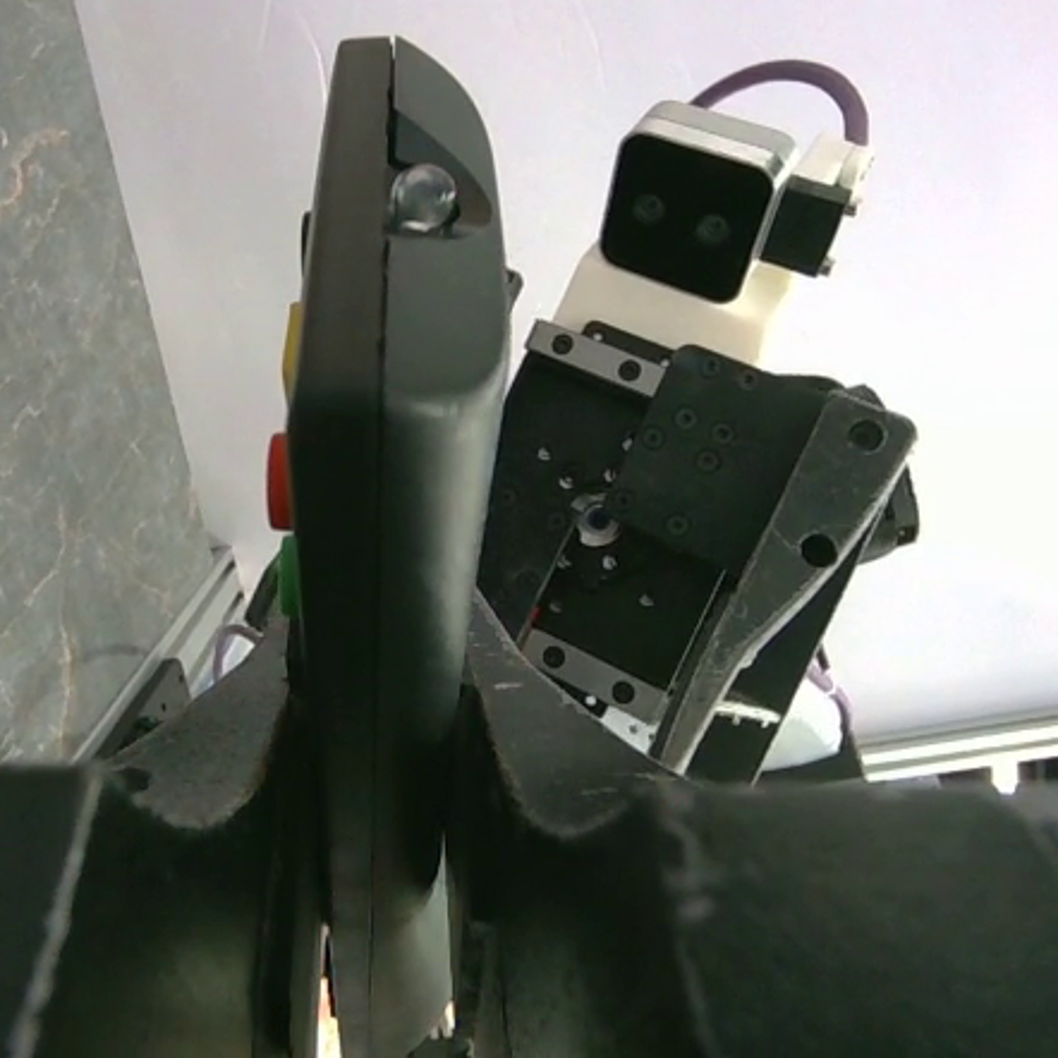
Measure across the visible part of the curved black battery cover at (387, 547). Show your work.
Physical size ≈ 1.4 cm
Endpoints: (297, 539), (478, 556)
Apparent size = √((478 − 297)² + (556 − 539)²) = 182 px
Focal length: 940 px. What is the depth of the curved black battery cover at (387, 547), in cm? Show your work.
Depth = focal length × physical size ÷ apparent size = 940 × 1.4 ÷ 182 = 7.2 cm
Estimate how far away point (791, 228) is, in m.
0.246
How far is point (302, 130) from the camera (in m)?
0.731
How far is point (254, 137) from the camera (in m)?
0.731
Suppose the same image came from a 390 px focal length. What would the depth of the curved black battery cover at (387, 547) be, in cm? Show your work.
Depth = focal length × physical size ÷ apparent size = 390 × 1.4 ÷ 182 = 3.0 cm
